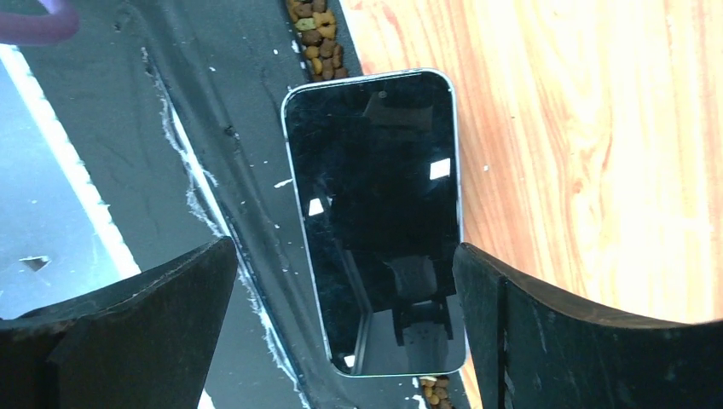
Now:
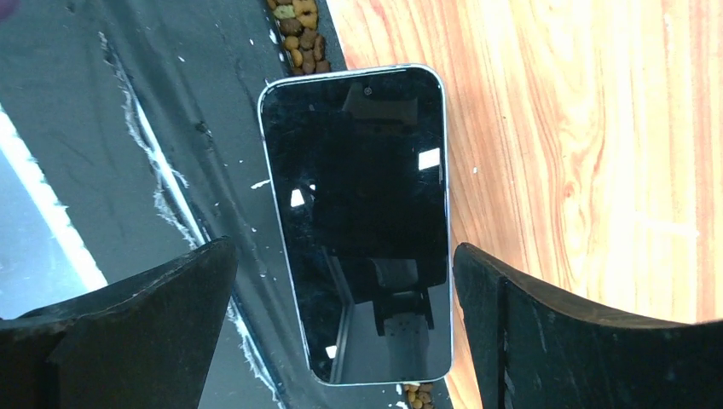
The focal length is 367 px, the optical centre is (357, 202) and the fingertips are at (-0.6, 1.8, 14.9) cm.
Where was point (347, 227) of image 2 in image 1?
[364, 223]
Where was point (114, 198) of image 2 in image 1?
[151, 197]
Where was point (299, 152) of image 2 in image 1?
[319, 153]
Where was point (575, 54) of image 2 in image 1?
[580, 55]
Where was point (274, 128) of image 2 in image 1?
[297, 130]
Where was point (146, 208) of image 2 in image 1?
[179, 206]
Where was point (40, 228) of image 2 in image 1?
[85, 225]
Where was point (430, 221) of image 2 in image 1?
[443, 218]
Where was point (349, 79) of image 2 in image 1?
[364, 84]
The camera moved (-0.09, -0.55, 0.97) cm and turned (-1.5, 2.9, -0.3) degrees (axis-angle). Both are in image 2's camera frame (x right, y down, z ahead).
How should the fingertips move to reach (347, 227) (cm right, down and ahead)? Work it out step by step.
Match in image 1: (364, 223)
Lens distortion: small
Corrected for the turn = (364, 223) rotated by (1.5, -2.9, 0.3) degrees = (345, 213)
Parallax in y = 213 - 227 = -14 px
Pixels from centre = 213 - 202 = 11 px
Depth = (focal length · move down - pixels from centre · move ahead) / parallax = (367 · (-0.55) - 11 · 0.97) / (-14) = (-201.85 - 10.67) / (-14) = -212.52 / (-14) = 15.2 cm
Right of the camera = (x - centre x) · depth / focal length = (347 - 357) · 15.2 / 367 = -0.4 cm
Down from the camera = (y - centre y) · depth / focal length = (227 - 202) · 15.2 / 367 = 1.0 cm
From the fingertips = (right, down, depth) - fingertips = (-0.4, 1.0, 15.2) - (-0.6, 1.8, 14.9) = (0.2, -0.8, 0.3) cm
Would closing now pinch that exact spot? maybe
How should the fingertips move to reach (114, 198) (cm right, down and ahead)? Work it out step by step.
Match in image 1: (151, 197)
Lens distortion: small
Corrected for the turn = (151, 197) rotated by (1.5, -2.9, 0.3) degrees = (126, 186)
Parallax in x = 126 - 114 = 12 px
Pixels from centre = 126 - 357 = -231 px
Depth = (focal length · move right - pixels from centre · move ahead) / parallax = (367 · (-0.09) - (-231) · 0.97) / 12 = (-33.03 - (-224.07)) / 12 = 191.04 / 12 = 15.9 cm
Right of the camera ≈ -10.7 cm
Down from the camera ≈ -0.2 cm
From the fingertips = (right, down, depth) - fingertips = (-10.7, -0.2, 15.9) - (-0.6, 1.8, 14.9) = (-10.1, -2.0, 1.0) cm
Would closing now pinch that exact spot? no
